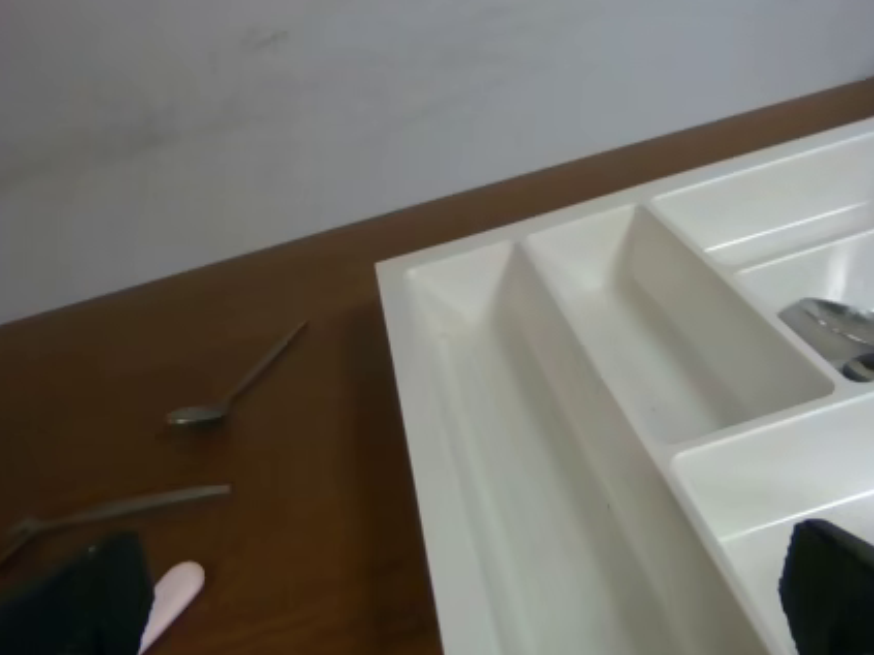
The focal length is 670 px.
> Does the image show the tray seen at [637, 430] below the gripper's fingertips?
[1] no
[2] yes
1
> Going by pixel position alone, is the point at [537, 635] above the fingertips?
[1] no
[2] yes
1
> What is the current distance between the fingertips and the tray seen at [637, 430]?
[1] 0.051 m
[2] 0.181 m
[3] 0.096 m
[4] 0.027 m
2
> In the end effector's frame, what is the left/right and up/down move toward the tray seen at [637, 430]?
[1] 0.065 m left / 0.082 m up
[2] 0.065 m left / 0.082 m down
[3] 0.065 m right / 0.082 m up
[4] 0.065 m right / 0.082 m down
4
